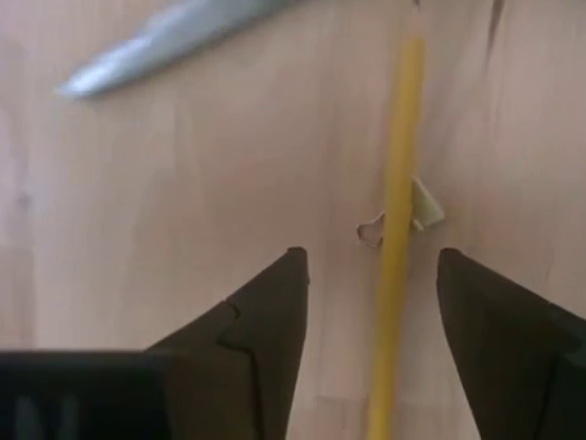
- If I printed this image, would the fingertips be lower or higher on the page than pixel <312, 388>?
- higher
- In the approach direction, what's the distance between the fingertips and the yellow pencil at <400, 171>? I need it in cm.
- 2.0 cm
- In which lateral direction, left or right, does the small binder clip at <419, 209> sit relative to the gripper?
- right
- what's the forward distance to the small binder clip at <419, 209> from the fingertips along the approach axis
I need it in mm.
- 18 mm
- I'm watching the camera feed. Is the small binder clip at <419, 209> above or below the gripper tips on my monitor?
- above
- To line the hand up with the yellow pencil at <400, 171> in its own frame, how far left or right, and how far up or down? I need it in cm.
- 0.8 cm to the right, 2.3 cm up
